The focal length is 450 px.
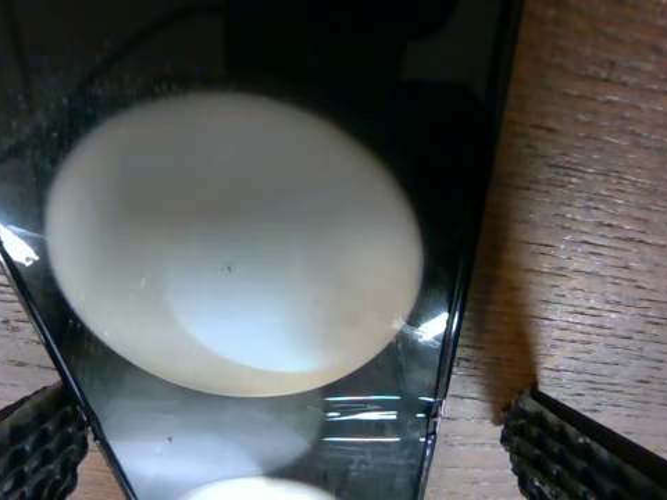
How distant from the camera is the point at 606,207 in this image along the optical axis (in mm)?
73

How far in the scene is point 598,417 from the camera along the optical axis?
0.336 feet

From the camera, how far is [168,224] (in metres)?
0.064

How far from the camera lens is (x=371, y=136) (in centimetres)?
6.1

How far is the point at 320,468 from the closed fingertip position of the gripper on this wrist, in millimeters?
18

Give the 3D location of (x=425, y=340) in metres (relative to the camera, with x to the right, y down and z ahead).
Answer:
(0.017, 0.016, 0.082)

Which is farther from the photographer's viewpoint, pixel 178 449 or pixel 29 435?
pixel 178 449

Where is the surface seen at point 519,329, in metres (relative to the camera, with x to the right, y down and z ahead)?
(0.035, 0.015, 0.087)

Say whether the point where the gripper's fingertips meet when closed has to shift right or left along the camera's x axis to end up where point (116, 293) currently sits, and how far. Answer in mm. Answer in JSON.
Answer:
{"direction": "left", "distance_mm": 29}

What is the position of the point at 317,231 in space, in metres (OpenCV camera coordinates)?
(-0.002, -0.003, 0.066)

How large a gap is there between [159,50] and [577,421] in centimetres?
8.8

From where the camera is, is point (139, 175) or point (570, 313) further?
point (570, 313)

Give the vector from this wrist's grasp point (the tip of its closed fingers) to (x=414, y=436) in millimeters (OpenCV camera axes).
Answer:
(24, 7, 3)

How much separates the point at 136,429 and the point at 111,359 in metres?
0.021

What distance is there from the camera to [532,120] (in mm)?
65

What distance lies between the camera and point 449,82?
0.060 meters

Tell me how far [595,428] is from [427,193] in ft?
0.162

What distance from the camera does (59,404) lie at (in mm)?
81

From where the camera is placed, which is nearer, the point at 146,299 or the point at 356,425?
the point at 146,299

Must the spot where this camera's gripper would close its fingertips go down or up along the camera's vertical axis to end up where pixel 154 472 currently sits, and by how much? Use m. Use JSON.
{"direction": "down", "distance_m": 0.017}

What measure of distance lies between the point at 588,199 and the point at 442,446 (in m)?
0.066

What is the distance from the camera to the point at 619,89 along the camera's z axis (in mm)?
63

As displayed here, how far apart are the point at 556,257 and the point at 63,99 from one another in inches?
3.12

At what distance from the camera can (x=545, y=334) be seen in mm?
88
